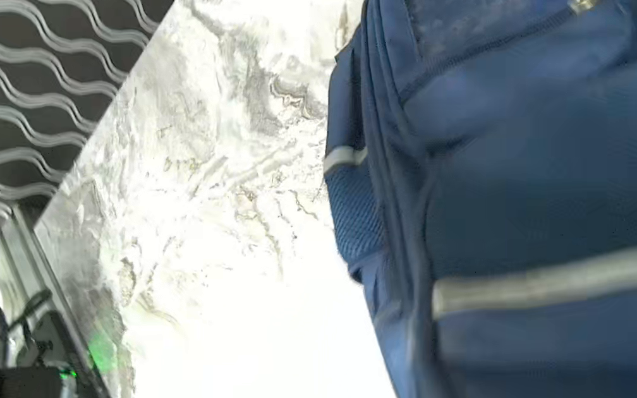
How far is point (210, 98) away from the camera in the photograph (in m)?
0.510

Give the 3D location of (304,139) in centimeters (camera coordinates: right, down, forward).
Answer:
(-0.9, -5.1, 40.8)

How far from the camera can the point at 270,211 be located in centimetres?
40.8

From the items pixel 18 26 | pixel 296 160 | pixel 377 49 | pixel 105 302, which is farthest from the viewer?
pixel 18 26

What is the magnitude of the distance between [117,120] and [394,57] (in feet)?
1.493

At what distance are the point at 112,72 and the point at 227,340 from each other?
453mm

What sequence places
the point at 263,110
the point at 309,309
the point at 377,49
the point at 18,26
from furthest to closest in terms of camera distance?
the point at 18,26
the point at 263,110
the point at 309,309
the point at 377,49

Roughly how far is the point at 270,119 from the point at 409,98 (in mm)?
226

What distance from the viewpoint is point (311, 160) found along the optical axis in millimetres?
396

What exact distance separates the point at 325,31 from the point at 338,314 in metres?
0.257

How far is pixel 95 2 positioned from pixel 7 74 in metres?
0.133

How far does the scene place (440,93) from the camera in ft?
0.737

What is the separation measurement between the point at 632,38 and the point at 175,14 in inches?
22.17

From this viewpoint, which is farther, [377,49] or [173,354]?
[173,354]

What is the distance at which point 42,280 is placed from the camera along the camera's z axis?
593 mm

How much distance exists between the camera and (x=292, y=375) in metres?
0.346

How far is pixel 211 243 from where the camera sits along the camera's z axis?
443 mm

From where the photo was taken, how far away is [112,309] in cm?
50.6

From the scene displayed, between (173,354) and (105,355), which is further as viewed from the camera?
(105,355)

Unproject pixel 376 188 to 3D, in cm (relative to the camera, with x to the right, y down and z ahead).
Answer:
(3.4, -0.6, 23.7)

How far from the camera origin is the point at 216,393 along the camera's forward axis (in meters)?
0.387

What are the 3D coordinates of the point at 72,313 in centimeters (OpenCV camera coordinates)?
(-26.5, 12.0, 54.5)

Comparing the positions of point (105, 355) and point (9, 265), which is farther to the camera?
point (9, 265)
